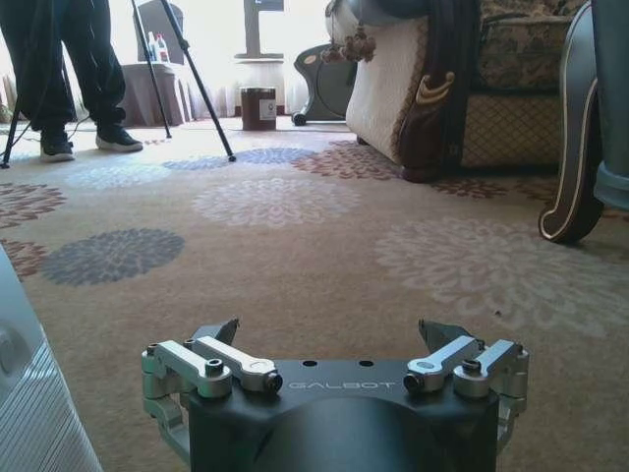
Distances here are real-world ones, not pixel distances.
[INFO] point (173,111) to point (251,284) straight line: 2.452m
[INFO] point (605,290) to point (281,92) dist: 3.183m
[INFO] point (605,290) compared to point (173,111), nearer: Point (605,290)
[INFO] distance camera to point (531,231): 0.783m
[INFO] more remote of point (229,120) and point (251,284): Point (229,120)
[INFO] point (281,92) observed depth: 3.355m
